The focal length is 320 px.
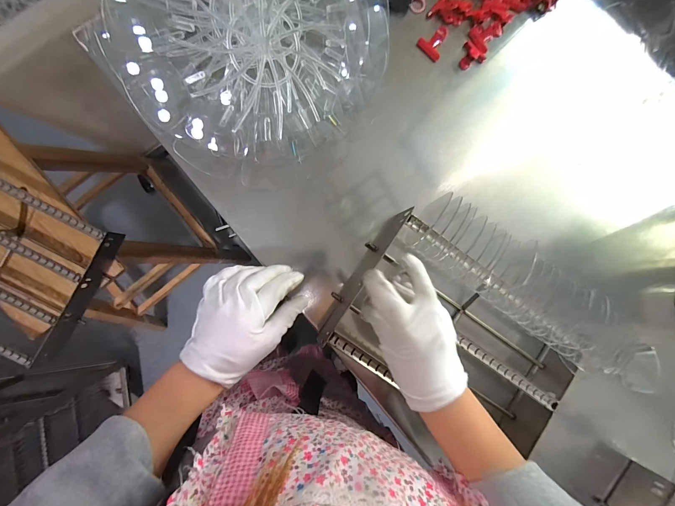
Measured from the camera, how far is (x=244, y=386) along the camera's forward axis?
486 mm

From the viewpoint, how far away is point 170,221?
120.6cm

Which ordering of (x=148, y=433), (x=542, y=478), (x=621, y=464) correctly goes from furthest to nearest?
(x=621, y=464) > (x=542, y=478) > (x=148, y=433)

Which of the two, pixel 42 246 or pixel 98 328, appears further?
pixel 98 328

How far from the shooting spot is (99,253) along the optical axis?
0.51 metres

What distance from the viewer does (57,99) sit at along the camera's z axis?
2.254 ft

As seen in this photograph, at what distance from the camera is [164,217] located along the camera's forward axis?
1208 millimetres

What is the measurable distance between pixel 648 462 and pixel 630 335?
20.3cm

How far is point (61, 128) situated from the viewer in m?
0.74

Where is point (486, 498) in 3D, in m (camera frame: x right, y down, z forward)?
(0.132, 0.218, 0.283)

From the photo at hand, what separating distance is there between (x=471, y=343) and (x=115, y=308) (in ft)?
2.81

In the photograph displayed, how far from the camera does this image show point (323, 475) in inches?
8.17

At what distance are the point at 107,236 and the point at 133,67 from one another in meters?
0.26

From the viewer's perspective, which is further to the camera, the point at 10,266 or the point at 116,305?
the point at 116,305

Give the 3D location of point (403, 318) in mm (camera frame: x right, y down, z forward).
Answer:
(61, 62, 301)

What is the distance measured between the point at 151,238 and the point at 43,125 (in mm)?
605

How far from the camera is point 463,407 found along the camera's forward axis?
1.021ft

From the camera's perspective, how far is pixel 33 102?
65.0 cm

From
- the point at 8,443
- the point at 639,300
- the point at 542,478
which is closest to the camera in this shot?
the point at 542,478

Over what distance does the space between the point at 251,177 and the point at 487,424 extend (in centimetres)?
44.1

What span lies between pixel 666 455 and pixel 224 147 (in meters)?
0.86

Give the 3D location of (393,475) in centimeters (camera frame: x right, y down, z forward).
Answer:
(4.1, 16.5, 23.4)

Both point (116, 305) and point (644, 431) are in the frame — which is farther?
point (116, 305)
